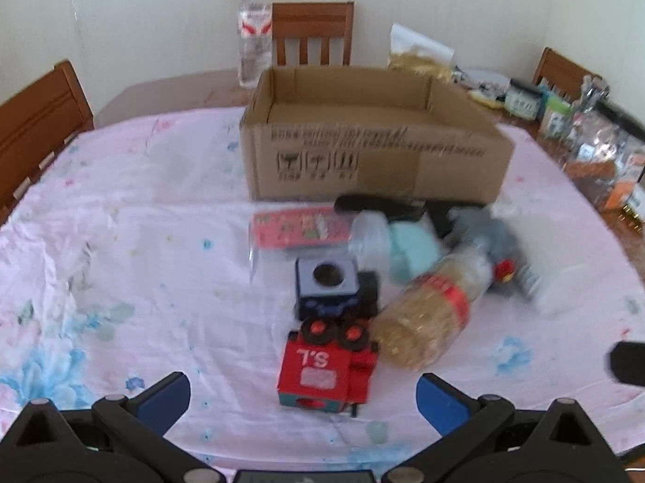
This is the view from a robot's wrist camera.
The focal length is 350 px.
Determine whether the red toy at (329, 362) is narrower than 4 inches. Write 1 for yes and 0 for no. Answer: 1
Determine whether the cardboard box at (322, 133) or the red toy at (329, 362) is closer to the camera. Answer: The red toy
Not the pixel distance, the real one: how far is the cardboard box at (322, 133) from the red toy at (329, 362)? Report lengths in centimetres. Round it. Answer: 18 centimetres
